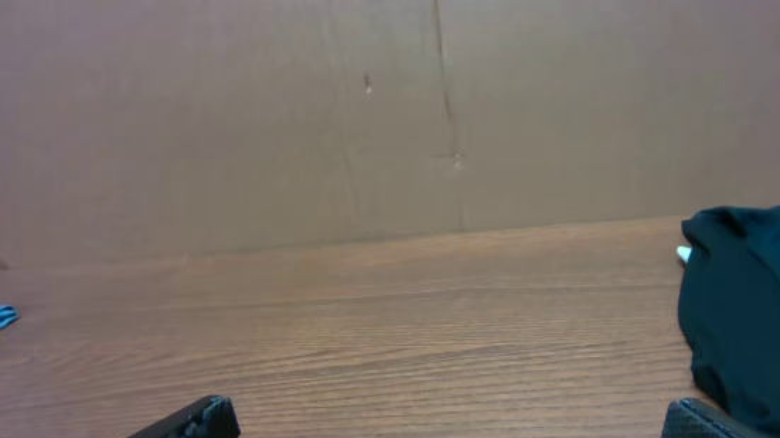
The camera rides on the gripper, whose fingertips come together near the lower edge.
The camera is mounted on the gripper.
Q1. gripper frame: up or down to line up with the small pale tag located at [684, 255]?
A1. Down.

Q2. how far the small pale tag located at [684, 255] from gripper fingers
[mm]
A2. ~447mm.

